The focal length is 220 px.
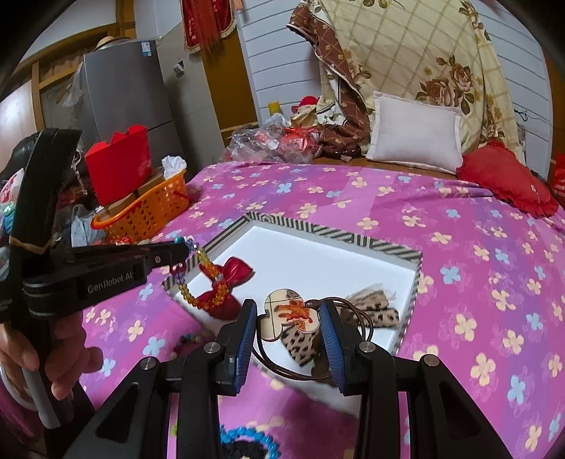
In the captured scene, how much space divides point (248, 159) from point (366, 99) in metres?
0.61

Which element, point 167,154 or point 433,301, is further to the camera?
point 167,154

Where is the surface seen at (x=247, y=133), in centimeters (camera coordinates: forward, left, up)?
(88.2, 17.1, 53.9)

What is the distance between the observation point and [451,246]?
302 millimetres

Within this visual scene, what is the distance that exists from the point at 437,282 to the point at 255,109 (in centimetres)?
131.6

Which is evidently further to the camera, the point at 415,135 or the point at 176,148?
the point at 176,148

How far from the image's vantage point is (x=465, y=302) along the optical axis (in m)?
0.22

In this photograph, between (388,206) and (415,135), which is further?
(415,135)

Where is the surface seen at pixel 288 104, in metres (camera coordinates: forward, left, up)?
(1.021, -0.022, 0.820)

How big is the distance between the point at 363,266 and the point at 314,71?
1.09 meters

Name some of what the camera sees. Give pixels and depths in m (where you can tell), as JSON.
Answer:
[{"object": "red bow", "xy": [235, 274], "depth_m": 0.324}, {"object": "colourful beaded bracelet", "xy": [205, 282]}, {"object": "cream pendant", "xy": [288, 314], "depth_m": 0.121}, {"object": "leopard-print bow", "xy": [378, 311], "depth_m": 0.222}]

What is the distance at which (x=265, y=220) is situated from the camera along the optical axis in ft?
1.37

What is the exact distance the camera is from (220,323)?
0.905 feet

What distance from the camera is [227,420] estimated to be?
6.84 inches

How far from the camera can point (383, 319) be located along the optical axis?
21.2 centimetres

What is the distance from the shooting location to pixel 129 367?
9.00 inches

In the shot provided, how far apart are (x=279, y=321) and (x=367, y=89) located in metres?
1.06

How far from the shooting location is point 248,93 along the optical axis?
105.9 cm
